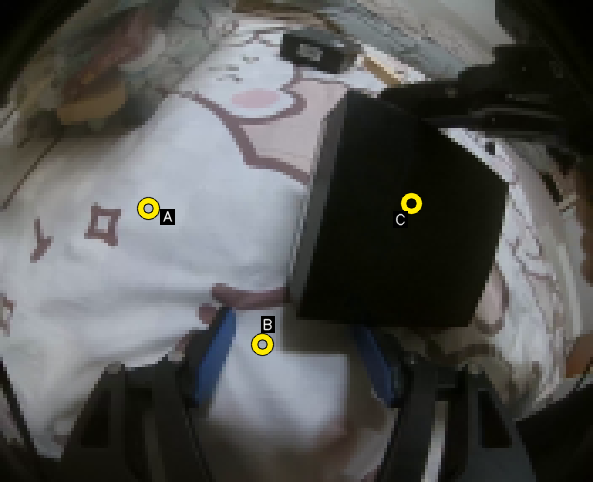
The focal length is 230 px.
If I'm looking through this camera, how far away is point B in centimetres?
10.9 centimetres

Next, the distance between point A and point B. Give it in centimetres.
10.8 centimetres

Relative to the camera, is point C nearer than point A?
yes

